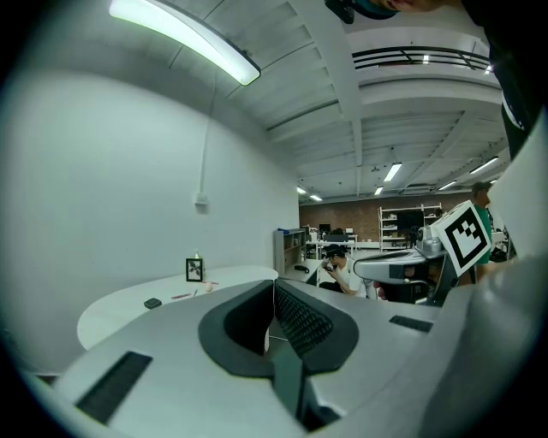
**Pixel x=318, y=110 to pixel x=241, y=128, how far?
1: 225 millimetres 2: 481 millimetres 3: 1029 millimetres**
3

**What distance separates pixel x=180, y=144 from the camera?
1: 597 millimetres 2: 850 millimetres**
2

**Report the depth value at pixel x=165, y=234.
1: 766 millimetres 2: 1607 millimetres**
1

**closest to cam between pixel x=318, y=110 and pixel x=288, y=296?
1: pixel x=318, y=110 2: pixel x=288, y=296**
2

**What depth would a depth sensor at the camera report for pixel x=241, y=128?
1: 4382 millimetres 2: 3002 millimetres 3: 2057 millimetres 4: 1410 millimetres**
4

